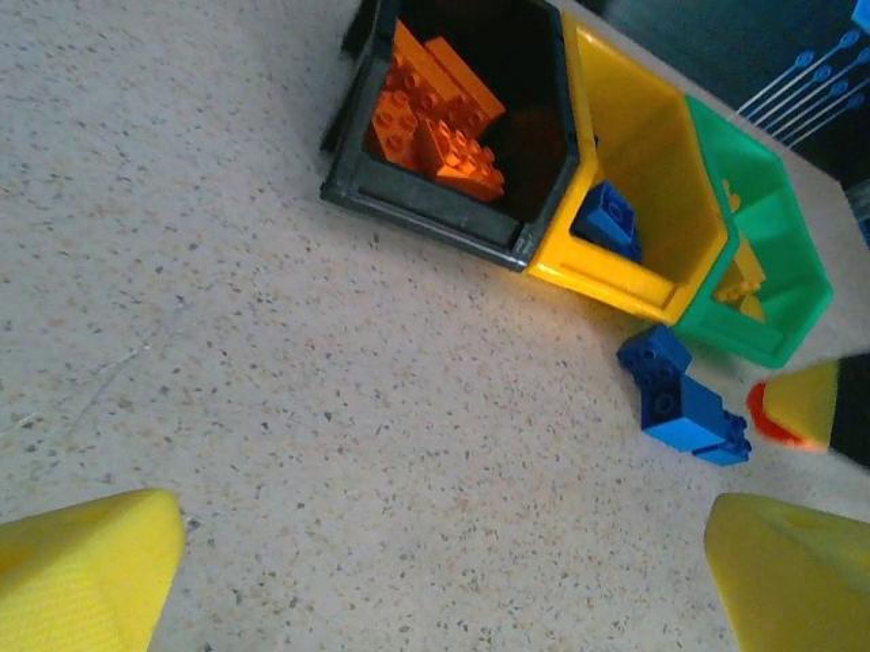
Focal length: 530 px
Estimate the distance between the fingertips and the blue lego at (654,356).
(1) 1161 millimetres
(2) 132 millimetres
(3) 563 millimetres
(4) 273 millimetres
4
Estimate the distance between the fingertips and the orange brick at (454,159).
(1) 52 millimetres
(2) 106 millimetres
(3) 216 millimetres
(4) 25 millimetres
3
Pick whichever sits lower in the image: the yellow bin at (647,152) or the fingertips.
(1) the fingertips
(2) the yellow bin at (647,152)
1
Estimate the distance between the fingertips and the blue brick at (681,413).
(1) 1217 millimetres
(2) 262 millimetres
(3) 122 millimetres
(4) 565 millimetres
2
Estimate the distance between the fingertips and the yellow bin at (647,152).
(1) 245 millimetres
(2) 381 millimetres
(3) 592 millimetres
2
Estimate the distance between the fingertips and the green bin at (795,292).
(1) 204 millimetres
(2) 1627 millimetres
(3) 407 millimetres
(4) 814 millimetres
3
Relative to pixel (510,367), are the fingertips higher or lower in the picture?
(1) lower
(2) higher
1
